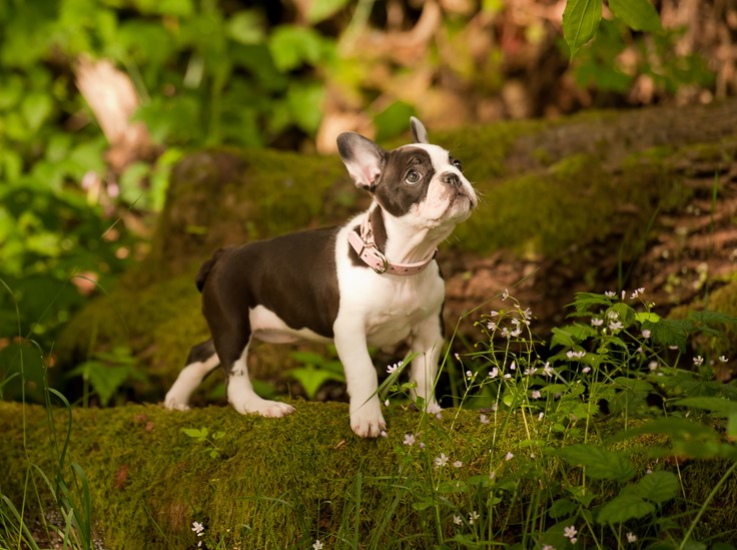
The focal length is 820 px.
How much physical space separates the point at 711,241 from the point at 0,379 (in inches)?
172

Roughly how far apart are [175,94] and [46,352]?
418cm

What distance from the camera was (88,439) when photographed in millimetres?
3709

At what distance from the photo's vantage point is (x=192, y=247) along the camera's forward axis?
6.04 meters

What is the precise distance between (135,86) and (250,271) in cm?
616

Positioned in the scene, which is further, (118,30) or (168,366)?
(118,30)

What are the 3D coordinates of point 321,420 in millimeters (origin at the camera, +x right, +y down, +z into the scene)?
(-194, 604, 3402)

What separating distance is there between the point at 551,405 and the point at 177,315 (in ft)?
9.68

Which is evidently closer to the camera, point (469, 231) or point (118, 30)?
point (469, 231)

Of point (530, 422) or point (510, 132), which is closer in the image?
point (530, 422)

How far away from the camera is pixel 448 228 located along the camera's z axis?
329 cm

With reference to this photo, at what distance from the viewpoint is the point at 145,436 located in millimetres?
3643

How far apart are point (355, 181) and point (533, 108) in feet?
19.5

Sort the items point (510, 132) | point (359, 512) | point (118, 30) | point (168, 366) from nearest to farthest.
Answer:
point (359, 512) → point (168, 366) → point (510, 132) → point (118, 30)

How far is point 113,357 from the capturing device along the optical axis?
4.98 metres

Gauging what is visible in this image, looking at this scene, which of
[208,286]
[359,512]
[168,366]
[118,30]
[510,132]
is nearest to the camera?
[359,512]

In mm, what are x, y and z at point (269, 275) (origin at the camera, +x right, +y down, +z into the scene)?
(-443, 0, 3674)

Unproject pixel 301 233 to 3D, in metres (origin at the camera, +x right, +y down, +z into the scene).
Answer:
(-0.30, -0.19, 3.74)

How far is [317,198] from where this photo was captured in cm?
579

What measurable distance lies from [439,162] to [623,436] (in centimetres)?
134

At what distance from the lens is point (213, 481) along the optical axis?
328 cm

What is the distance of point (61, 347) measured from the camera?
18.3ft

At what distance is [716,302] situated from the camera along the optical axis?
14.9 ft
